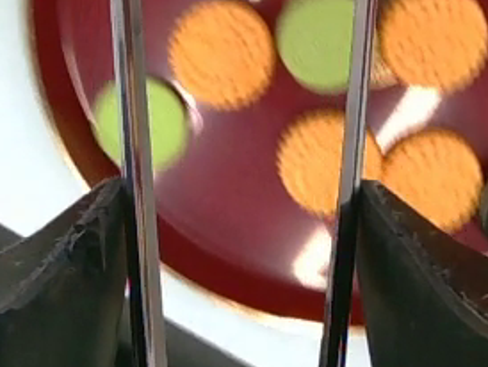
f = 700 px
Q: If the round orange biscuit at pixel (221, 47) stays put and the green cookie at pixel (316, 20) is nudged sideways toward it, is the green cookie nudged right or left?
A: left
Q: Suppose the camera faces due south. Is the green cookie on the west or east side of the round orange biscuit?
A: west
